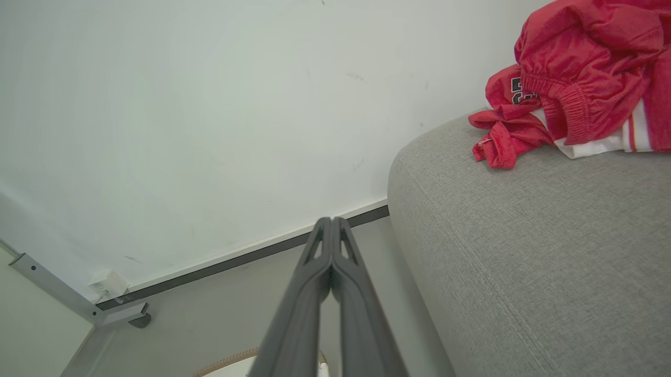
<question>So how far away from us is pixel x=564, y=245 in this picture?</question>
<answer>Around 7.9 in.</answer>
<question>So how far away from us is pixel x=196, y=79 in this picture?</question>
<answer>Around 23.3 in.</answer>
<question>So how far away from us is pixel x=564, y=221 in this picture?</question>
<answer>Around 8.3 in.</answer>
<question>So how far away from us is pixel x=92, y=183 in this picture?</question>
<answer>Around 27.9 in.</answer>
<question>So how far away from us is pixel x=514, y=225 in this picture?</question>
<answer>Around 9.3 in.</answer>
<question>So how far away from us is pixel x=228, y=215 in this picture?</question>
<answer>Around 31.8 in.</answer>
